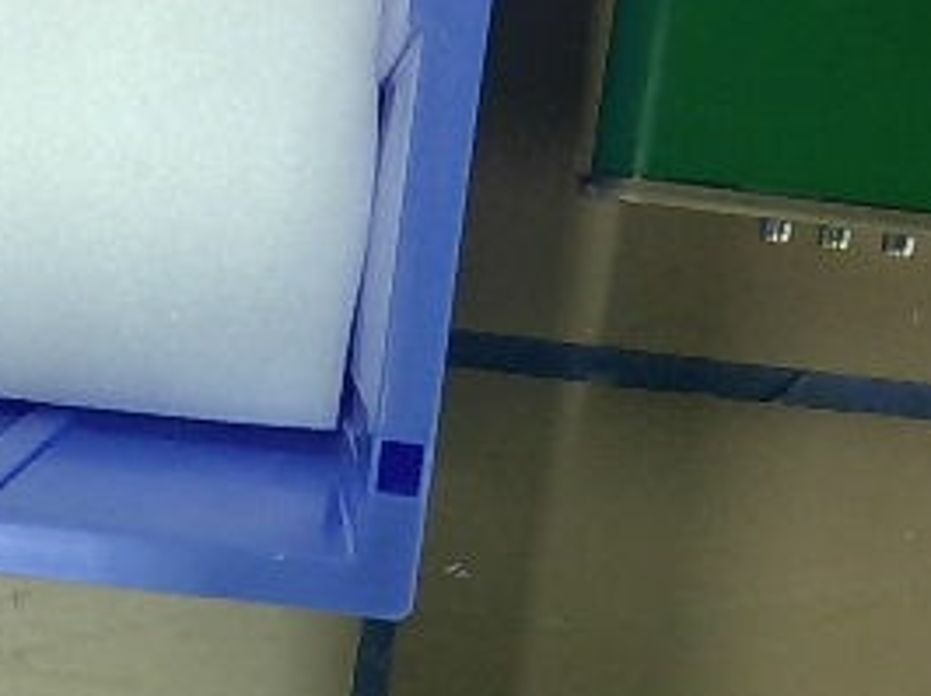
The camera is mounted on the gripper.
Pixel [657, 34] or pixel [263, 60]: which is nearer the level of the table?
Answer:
pixel [263, 60]
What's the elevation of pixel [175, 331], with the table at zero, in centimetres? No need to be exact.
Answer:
4
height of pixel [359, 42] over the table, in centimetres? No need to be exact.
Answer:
3
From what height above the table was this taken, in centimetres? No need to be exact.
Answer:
44
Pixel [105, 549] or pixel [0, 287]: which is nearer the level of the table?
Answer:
pixel [0, 287]
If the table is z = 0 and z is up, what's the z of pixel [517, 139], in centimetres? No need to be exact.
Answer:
0
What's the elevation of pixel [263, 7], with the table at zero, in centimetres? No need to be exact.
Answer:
3
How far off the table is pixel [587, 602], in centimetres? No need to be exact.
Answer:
0
